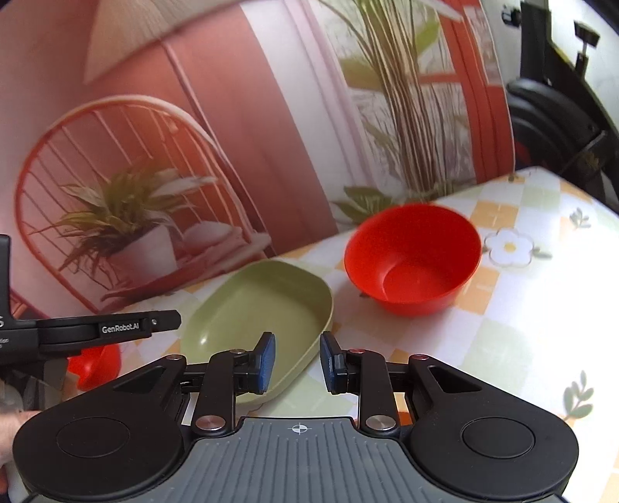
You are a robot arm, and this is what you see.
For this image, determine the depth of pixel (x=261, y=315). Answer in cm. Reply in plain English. The camera sees pixel (x=261, y=315) at a depth of 30 cm.
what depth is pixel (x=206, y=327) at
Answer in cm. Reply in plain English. Pixel (x=206, y=327) lies at roughly 30 cm from the camera.
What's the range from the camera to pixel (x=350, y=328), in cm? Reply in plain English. Pixel (x=350, y=328) appears at a camera distance of 25 cm.
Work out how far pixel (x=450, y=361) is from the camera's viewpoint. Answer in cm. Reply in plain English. In this image, the depth of pixel (x=450, y=361) is roughly 19 cm.
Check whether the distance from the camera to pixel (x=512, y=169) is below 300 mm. No
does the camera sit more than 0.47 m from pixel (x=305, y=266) No
